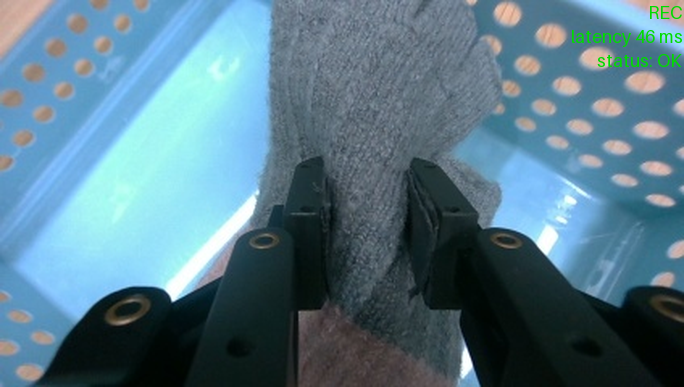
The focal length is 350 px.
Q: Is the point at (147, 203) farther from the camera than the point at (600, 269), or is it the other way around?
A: the point at (147, 203)
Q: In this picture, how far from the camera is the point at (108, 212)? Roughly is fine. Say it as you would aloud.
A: eighteen centimetres
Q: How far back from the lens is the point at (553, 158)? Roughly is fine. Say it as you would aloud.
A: sixteen centimetres
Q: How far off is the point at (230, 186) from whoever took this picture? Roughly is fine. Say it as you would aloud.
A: eighteen centimetres
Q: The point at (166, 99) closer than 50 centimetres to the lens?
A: yes
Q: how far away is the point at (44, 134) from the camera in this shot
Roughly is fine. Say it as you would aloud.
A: seventeen centimetres
